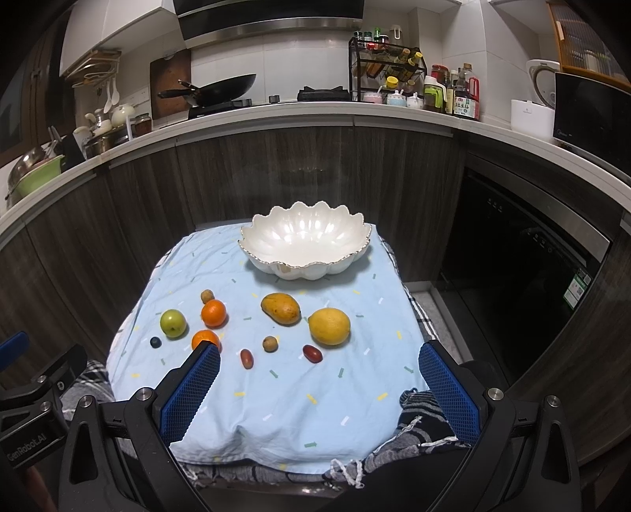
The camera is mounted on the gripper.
A tray lid slides in from the camera's right side. Which is hidden last: the orange at (213, 312) or the lemon at (329, 324)? the orange
Is pulling the green apple at (172, 320) to the right in the photo a way to move it away from the lemon at (329, 324)? no
Taking x to grow rightward, would the offset dx = x_centre - x_object for the green apple at (172, 320) be positive or negative? positive
